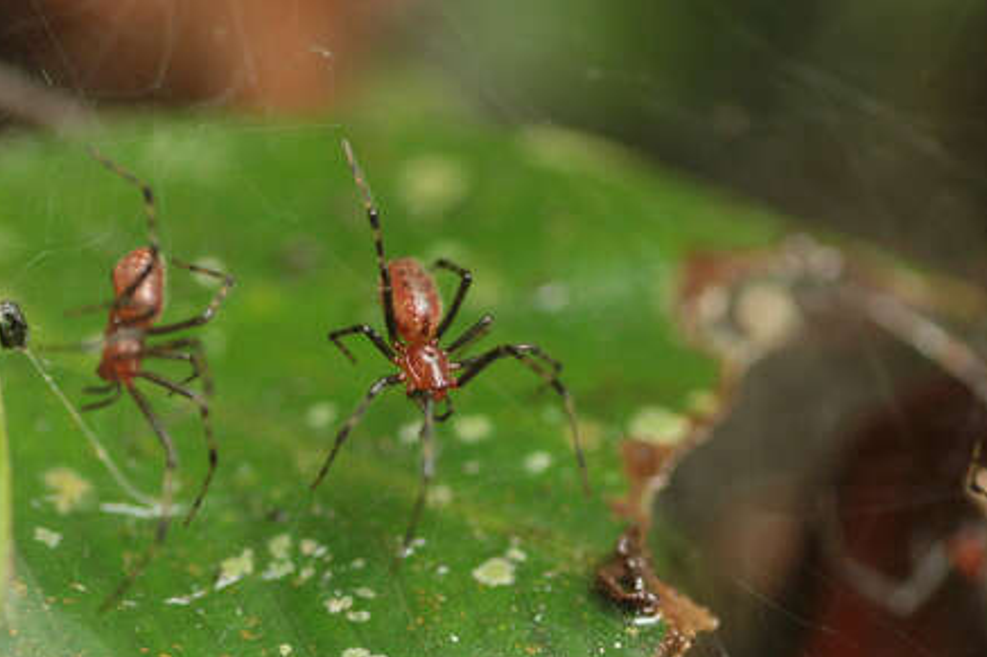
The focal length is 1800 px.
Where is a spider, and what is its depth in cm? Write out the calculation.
Pixel: (136, 348)
Edge pixels: (127, 588), (141, 181)
Span in pixels = √((141 - 127)² + (588 - 181)²) = 407 px
Physical span ≈ 1.2 cm
Depth = focal length × physical span / span in pixels = 1800 × 1.2 / 407 = 5.3 cm
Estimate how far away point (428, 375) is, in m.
0.06
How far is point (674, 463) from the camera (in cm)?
6.0
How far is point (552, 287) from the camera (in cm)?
6.8
